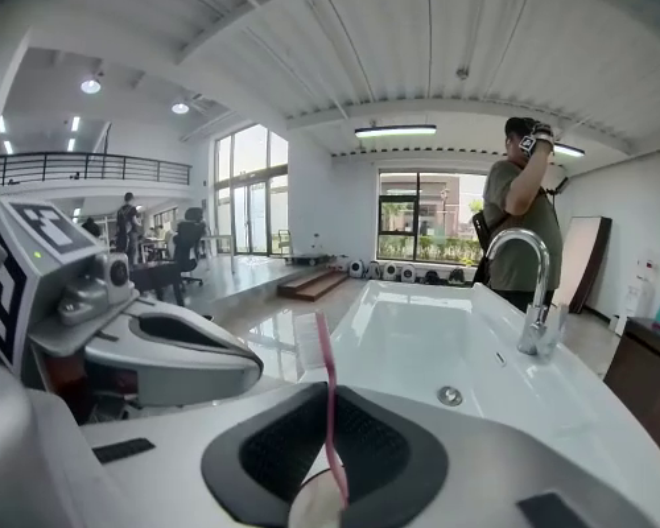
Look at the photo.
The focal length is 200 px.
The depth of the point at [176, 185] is 6.0 meters.
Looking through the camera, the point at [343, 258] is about 4.5 meters away.
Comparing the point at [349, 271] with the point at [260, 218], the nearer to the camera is the point at [349, 271].
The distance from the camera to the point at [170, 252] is 2.2 meters.
